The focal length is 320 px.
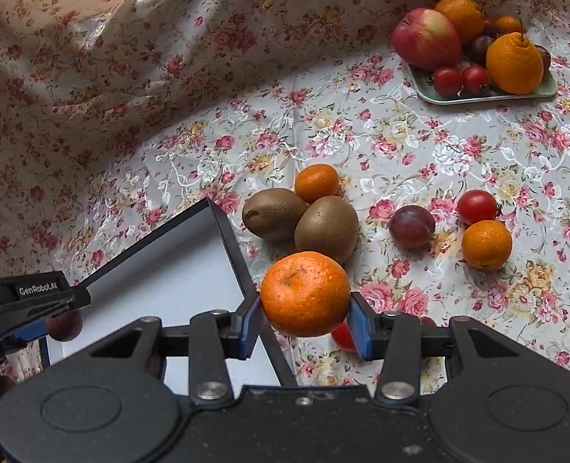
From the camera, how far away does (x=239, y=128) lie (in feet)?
1.202

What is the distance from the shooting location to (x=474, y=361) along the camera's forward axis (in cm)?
6.0

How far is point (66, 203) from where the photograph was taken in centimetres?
43.5

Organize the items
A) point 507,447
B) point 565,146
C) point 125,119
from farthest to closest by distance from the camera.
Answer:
point 125,119, point 565,146, point 507,447

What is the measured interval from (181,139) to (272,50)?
0.547 feet

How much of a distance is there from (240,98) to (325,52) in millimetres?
126

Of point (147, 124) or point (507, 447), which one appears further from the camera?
point (147, 124)

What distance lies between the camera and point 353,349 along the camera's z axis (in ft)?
0.721

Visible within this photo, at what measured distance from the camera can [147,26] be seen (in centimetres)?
32.9

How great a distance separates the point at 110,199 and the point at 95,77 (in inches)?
7.07

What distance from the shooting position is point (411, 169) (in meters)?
0.273

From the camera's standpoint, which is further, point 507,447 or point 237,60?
point 237,60

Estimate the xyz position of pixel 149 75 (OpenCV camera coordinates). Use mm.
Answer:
(-191, -212, 373)

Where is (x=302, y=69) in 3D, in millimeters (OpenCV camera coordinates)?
(21, -209, 373)

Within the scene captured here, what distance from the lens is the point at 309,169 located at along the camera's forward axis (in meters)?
0.278

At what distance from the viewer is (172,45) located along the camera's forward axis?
348mm

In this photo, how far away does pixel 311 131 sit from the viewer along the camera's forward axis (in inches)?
12.84

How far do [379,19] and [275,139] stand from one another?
0.211 meters

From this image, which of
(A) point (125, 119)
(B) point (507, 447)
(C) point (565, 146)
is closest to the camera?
(B) point (507, 447)

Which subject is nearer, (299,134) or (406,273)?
(406,273)

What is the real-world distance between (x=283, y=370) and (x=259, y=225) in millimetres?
117

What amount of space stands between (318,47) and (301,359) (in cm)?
36.1

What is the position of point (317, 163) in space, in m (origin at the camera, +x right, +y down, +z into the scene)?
(0.032, -0.068, 0.311)
